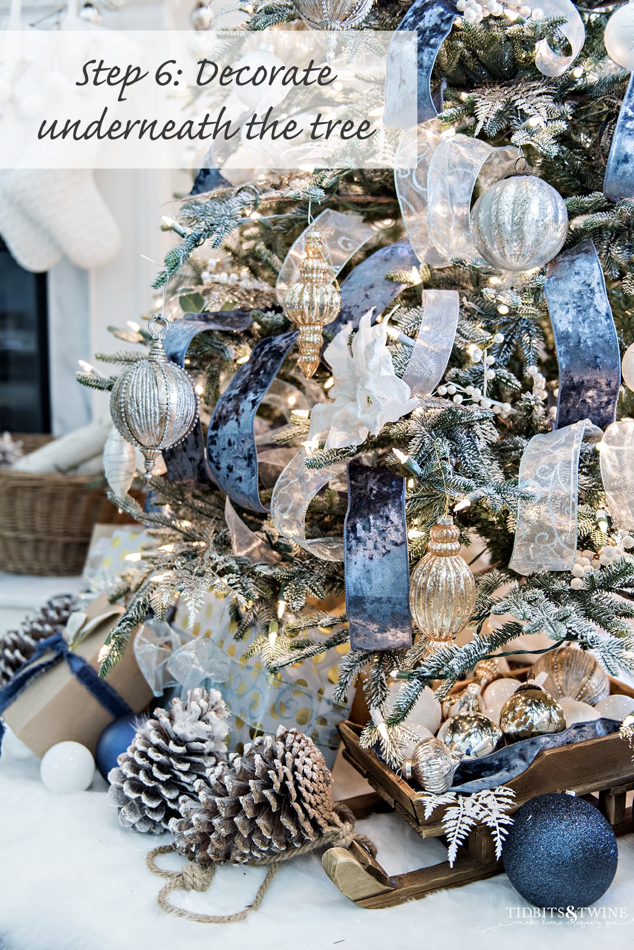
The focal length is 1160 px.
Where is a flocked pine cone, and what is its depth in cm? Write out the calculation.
Location: (259, 804)
Endpoints: (179, 849), (325, 764)
Span in the image = sqrt((325 - 179)**2 + (849 - 764)**2) = 169 px
Real span ~ 14.0 cm
Distance from the camera = focal length * real span / span in the image = 1160 * 14.0 / 169 = 96.1 cm
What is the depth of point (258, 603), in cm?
101.6
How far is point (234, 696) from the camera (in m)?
1.088
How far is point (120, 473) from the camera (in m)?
1.143
